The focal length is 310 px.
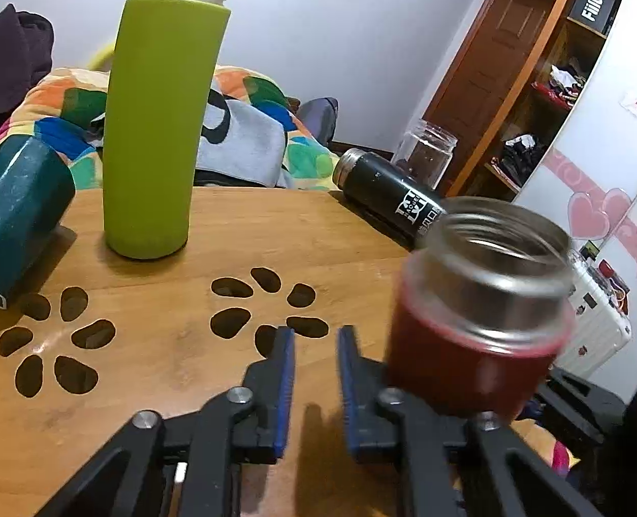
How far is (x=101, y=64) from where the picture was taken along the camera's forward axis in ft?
3.45

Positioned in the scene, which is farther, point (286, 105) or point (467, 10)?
point (467, 10)

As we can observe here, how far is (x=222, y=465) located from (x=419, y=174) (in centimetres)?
36.6

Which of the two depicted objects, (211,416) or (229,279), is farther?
(229,279)

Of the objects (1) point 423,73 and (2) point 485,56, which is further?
(1) point 423,73

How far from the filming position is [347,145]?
2296mm

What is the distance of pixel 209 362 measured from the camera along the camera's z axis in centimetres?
15.4

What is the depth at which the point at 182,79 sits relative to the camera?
13.0cm

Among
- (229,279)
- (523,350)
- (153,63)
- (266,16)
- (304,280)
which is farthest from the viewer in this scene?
(266,16)

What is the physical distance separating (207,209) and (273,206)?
0.217 feet

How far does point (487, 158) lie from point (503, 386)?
1640mm

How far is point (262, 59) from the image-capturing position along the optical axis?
149.3 cm

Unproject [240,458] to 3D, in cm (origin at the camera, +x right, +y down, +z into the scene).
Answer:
(-1.9, 4.9, 6.3)

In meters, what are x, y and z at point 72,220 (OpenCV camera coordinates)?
(-0.192, -0.029, 0.187)

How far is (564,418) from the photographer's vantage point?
115mm

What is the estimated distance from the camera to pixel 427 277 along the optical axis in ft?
0.27

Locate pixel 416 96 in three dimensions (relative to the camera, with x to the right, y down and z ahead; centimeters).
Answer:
(79.6, -132.4, 221.4)

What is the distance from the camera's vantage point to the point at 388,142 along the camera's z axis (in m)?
2.47

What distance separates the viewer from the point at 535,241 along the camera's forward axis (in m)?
0.08

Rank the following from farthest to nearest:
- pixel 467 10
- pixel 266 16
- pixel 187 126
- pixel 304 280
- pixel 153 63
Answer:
pixel 467 10
pixel 266 16
pixel 304 280
pixel 187 126
pixel 153 63

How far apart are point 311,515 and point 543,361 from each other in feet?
0.39

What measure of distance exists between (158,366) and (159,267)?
76mm

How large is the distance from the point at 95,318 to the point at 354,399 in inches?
5.99
